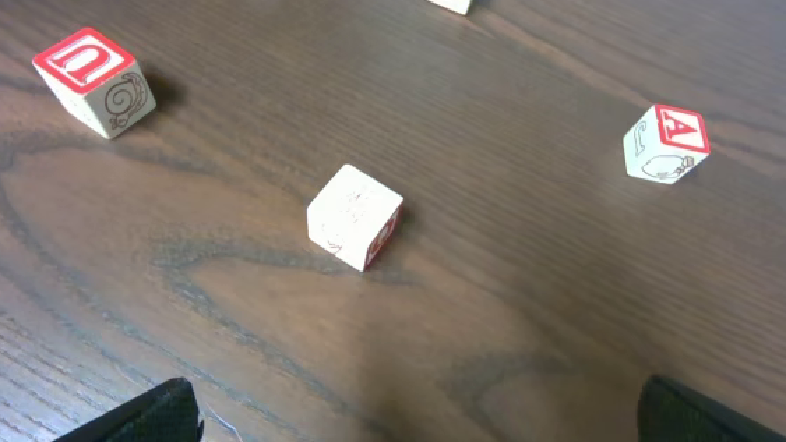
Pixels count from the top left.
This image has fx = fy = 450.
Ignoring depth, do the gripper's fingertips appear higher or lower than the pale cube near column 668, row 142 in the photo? lower
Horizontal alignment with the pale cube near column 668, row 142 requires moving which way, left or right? right
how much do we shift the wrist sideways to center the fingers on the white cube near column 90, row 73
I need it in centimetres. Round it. 14 left
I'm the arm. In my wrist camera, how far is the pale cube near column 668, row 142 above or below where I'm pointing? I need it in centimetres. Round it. 2 up
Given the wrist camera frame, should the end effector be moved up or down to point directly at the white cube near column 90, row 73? up
